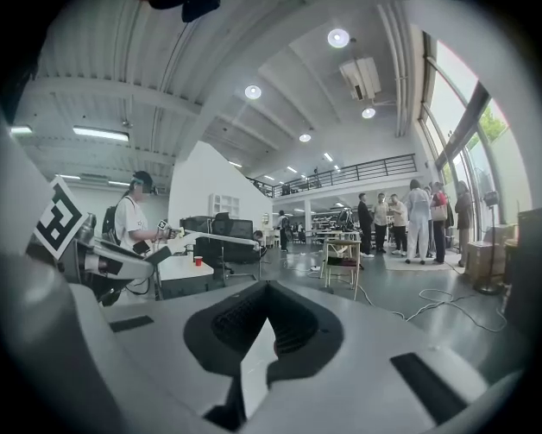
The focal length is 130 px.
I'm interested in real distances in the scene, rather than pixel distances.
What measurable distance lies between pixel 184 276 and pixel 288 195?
626.3cm

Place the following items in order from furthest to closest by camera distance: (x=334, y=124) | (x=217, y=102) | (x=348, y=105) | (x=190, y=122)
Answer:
(x=334, y=124) > (x=348, y=105) > (x=190, y=122) > (x=217, y=102)

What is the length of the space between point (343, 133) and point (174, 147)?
21.654 feet

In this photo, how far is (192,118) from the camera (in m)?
1.568

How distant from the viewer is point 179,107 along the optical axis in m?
1.247

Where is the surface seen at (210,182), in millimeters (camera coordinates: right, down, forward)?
(-1816, -1032, 3653)

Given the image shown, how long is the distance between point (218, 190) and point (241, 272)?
2.669 meters

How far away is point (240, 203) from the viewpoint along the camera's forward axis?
4.464 meters

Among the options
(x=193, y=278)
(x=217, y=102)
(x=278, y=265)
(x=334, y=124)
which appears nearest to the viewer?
(x=193, y=278)

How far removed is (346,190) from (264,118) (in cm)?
489.3

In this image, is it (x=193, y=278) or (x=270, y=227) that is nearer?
(x=193, y=278)

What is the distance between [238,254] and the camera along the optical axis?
179.2cm

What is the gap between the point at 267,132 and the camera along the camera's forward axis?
6164 mm

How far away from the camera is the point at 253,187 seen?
505.4 cm

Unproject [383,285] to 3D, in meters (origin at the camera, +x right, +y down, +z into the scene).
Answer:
(1.546, 0.937, 1.354)

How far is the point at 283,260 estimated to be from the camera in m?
3.233

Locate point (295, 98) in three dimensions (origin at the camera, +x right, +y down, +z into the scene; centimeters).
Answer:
(98.0, -470.8, 413.5)

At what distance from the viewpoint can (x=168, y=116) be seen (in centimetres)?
148.6

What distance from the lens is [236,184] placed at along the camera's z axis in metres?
4.461

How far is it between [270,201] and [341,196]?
3166 millimetres

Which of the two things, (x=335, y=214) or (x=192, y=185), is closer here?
(x=192, y=185)

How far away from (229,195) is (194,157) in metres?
1.566

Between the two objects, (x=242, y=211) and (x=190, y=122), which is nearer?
(x=190, y=122)
